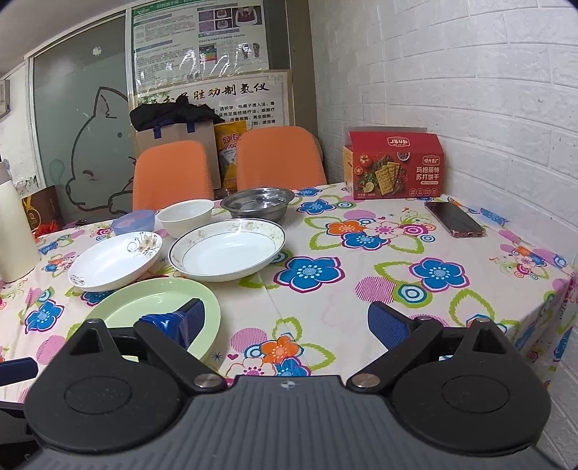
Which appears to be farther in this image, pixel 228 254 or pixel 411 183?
pixel 411 183

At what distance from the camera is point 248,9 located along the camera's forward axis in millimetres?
1155

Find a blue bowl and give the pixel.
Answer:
[134, 221]

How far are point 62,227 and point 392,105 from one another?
2012 millimetres

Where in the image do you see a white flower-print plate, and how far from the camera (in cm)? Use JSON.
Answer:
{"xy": [116, 260], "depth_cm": 42.4}

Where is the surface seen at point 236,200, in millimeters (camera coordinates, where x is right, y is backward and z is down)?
(-115, -570, -78)

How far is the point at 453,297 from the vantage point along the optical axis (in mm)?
280

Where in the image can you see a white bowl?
(186, 217)

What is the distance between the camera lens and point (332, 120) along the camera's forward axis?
4.238 feet

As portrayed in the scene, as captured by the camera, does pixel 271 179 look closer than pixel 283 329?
No

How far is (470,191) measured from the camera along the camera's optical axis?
1.719ft

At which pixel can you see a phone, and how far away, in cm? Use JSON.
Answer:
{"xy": [453, 219], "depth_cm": 45.7}

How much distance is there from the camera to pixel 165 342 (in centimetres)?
7.1

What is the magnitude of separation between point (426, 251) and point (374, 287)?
0.134m

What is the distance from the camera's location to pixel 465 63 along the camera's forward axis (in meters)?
0.415

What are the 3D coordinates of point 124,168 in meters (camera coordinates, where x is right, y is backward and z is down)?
(-1.054, -1.458, -0.434)

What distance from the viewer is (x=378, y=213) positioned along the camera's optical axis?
0.532 m

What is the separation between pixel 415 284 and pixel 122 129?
1.740 m

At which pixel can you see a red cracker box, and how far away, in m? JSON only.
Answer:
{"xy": [396, 165], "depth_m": 0.572}

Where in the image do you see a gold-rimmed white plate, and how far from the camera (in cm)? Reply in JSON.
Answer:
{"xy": [228, 251], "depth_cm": 43.5}

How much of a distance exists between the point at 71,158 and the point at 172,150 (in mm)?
1025

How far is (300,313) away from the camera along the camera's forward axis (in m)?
0.293

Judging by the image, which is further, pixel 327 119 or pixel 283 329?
pixel 327 119
